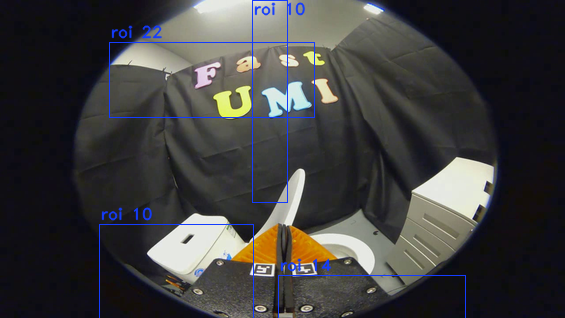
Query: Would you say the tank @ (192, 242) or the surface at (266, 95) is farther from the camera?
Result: the surface at (266, 95)
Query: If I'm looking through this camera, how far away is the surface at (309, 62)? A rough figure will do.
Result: 111 centimetres
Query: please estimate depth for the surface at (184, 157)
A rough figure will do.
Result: 95 centimetres
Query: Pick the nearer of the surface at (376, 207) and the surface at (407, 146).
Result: the surface at (407, 146)
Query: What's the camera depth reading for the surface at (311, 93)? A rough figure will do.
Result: 112 centimetres
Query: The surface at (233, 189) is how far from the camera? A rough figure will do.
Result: 106 centimetres
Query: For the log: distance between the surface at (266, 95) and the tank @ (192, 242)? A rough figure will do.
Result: 122 centimetres
